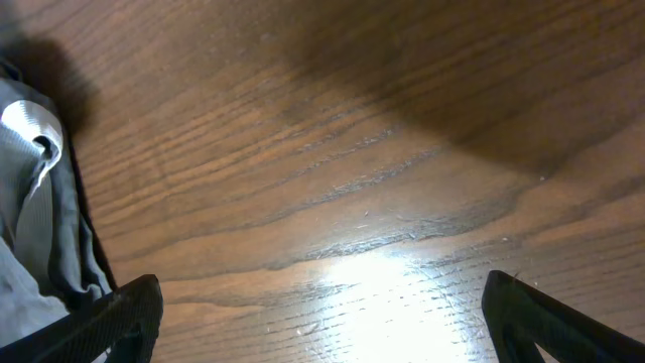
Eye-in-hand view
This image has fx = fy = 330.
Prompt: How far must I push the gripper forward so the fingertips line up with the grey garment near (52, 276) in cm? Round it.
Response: 10

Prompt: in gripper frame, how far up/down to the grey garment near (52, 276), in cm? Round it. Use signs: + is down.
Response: 8

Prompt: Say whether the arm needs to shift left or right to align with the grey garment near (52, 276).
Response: left

